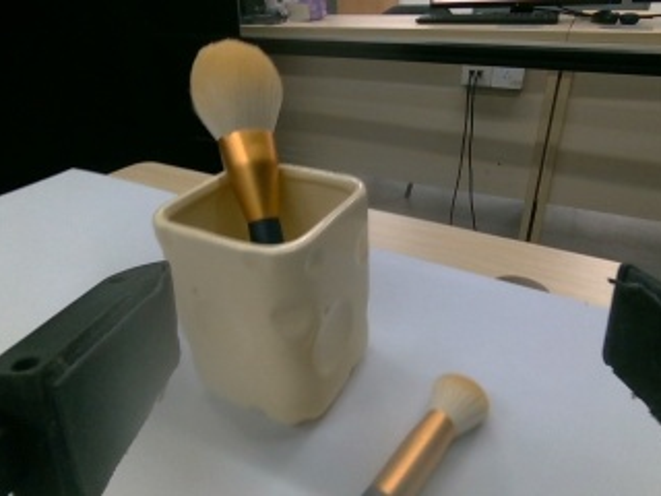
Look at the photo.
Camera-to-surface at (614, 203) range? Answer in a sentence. That's 50.6 in.
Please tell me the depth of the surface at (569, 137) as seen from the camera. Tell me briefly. Maybe 49.7 in.
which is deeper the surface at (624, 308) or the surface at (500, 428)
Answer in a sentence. I'd go with the surface at (500, 428).
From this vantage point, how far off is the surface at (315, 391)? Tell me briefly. Around 8.5 in.
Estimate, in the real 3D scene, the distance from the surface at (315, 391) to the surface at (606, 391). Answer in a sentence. I get 6.2 in.
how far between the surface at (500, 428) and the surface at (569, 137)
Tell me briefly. About 50.1 in apart.
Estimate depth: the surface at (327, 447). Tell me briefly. 8.6 in from the camera.
